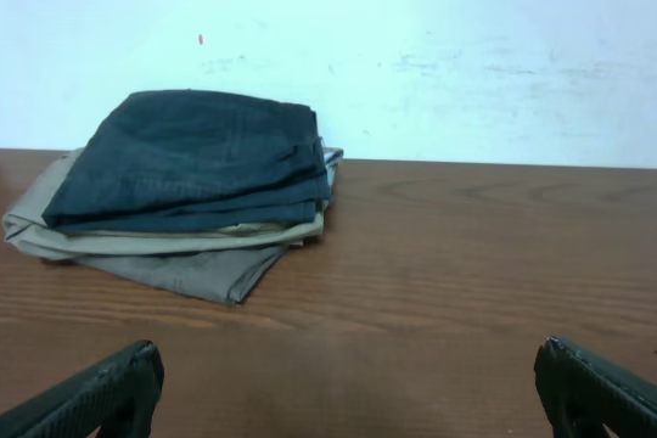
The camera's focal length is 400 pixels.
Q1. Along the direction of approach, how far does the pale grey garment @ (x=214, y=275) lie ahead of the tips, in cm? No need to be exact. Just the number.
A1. 21

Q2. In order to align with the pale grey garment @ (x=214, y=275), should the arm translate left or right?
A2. left

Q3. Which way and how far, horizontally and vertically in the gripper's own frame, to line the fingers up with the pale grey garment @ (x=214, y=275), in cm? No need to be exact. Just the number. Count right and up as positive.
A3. (-12, -12)

